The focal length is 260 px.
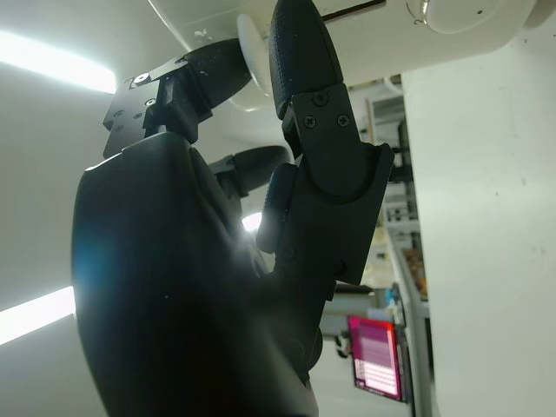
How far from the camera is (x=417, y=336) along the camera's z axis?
831 mm

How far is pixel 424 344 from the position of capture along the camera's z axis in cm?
82.4

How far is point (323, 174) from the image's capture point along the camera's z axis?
2.91 inches

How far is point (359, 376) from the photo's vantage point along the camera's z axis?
112.3 cm

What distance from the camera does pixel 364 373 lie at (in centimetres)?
111.3

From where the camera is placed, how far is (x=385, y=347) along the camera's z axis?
1.079 meters

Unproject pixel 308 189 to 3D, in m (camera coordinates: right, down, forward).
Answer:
(0.011, -0.003, 0.075)

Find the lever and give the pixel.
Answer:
(248, 48)

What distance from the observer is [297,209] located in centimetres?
7.5

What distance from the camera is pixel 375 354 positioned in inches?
43.11
